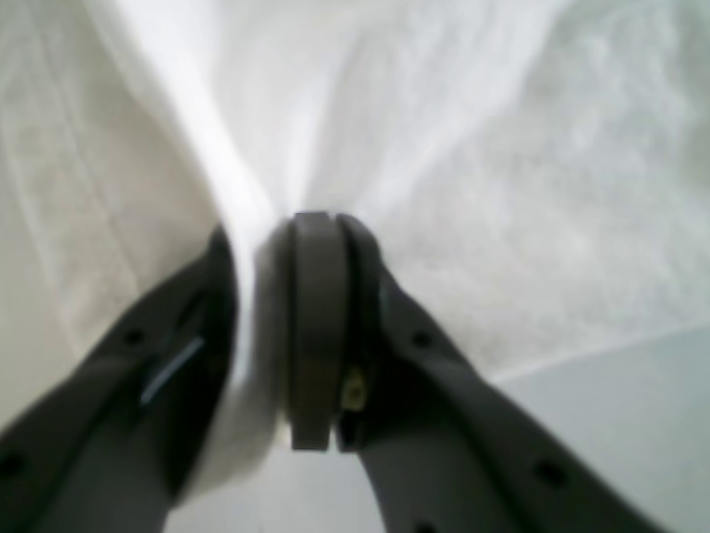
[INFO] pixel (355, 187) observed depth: 11.9 cm
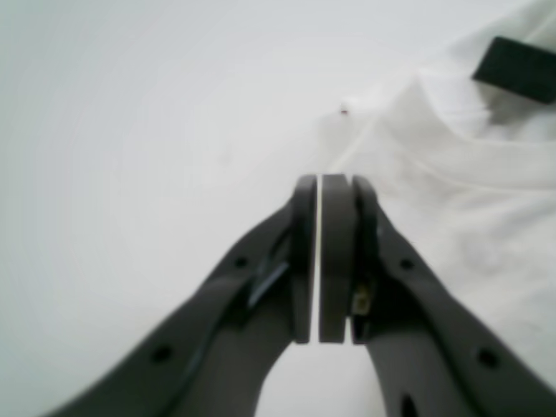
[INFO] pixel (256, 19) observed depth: 25.1 cm
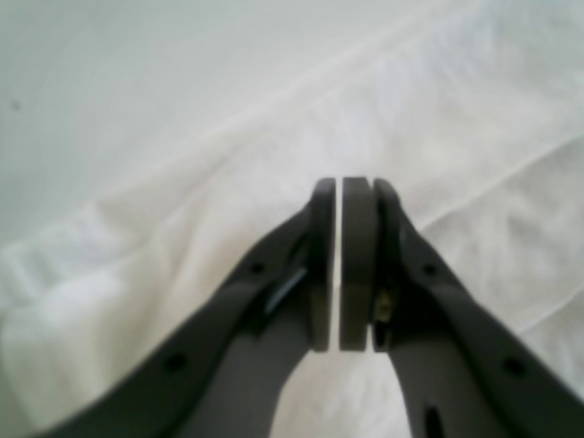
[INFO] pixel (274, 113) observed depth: 16.1 cm
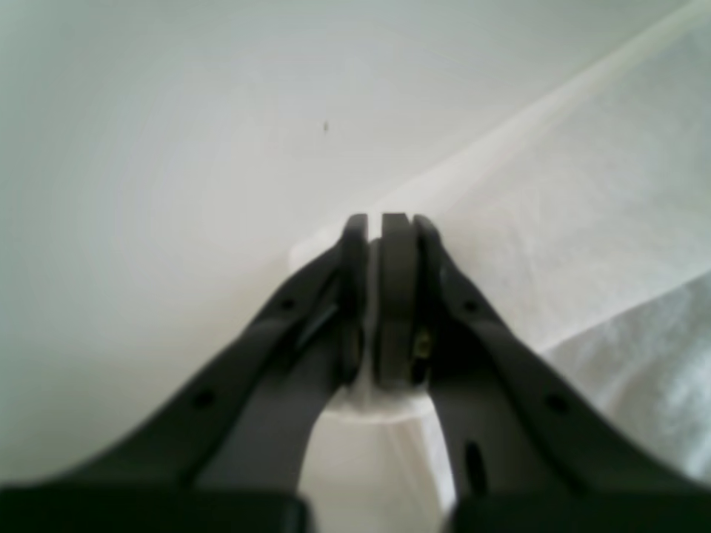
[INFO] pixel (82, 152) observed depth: 21.6 cm
